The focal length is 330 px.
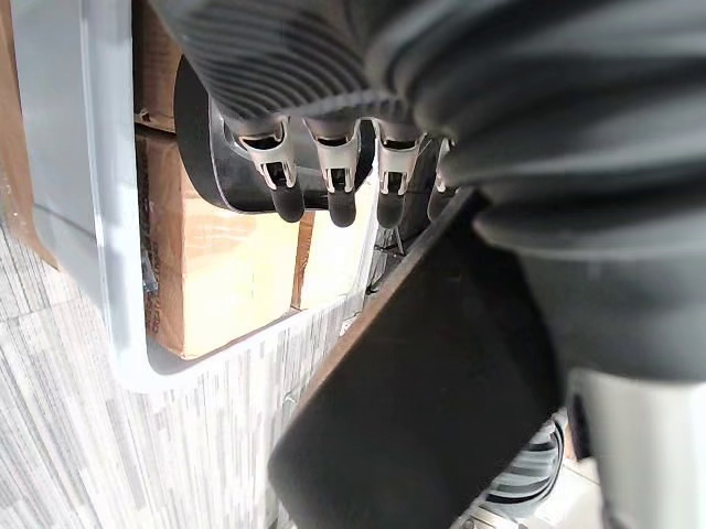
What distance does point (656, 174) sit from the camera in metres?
0.048

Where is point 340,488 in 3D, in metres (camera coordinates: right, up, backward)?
(-0.006, -0.055, -0.086)

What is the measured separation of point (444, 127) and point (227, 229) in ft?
1.077

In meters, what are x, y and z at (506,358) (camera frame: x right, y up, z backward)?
(0.029, -0.017, -0.067)

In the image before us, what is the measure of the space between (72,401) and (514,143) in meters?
1.146

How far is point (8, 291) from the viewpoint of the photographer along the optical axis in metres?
0.638

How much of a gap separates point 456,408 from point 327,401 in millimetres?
37

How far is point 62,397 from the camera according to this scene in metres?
0.816

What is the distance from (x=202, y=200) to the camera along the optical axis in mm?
319

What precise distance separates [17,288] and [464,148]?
91.1 centimetres

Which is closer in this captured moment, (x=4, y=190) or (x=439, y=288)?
(x=439, y=288)

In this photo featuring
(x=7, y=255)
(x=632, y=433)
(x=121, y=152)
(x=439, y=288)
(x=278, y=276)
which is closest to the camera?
(x=632, y=433)

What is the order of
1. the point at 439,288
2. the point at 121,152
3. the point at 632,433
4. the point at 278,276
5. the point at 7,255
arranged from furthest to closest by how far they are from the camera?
the point at 7,255 > the point at 278,276 > the point at 121,152 > the point at 439,288 > the point at 632,433

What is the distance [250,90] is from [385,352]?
0.234 feet

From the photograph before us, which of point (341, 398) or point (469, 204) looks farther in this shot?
point (341, 398)

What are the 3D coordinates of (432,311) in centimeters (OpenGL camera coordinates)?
(1.5, -0.8, -7.2)

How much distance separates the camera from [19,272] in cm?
64.2

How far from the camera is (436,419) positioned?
0.073 metres

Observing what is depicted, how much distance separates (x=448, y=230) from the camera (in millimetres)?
70

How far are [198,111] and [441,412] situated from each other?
0.271 m

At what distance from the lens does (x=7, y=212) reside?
49.9cm

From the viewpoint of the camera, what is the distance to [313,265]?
0.477 meters

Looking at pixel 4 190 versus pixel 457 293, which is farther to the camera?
pixel 4 190
